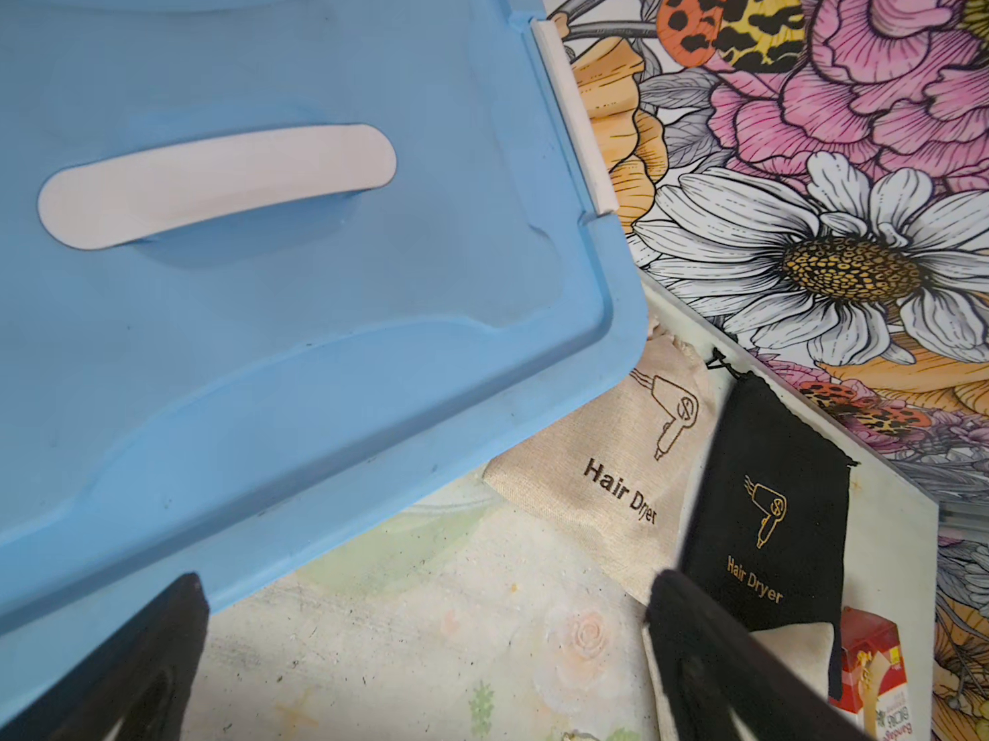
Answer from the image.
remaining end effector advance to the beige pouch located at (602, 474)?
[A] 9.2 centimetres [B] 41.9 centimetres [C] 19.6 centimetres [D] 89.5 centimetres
[C] 19.6 centimetres
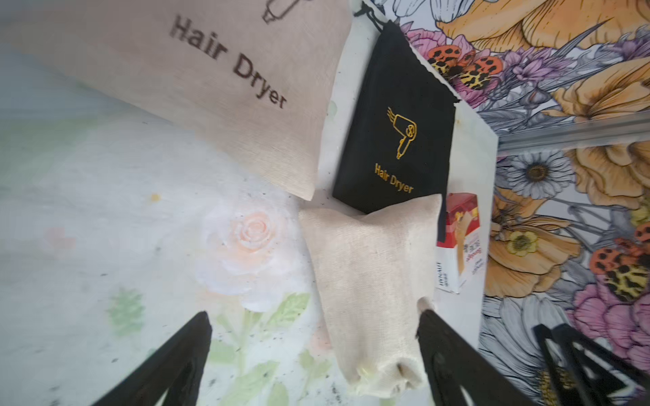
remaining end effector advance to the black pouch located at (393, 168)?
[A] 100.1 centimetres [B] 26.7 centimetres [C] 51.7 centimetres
[B] 26.7 centimetres
